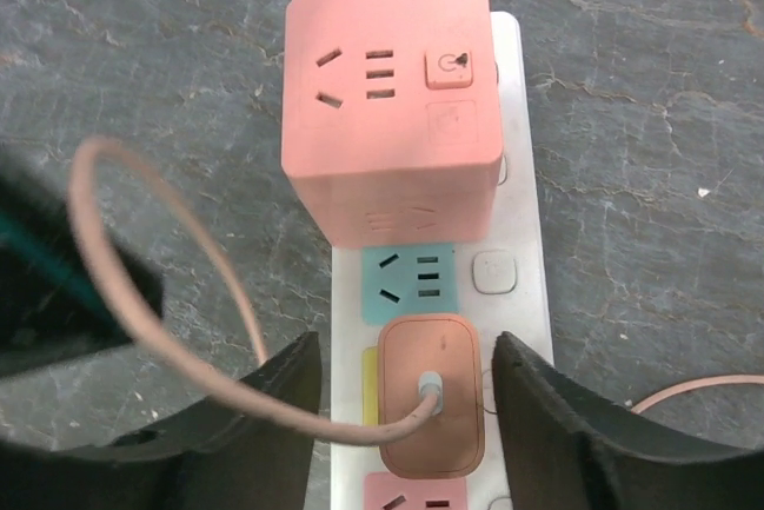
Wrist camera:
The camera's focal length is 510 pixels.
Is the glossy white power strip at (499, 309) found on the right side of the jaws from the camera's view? yes
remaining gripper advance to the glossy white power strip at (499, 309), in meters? Roughly 0.026 meters ahead of the tips.
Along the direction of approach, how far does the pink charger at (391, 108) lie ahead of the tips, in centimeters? 4.0 centimeters forward.
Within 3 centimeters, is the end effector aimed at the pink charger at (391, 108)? no
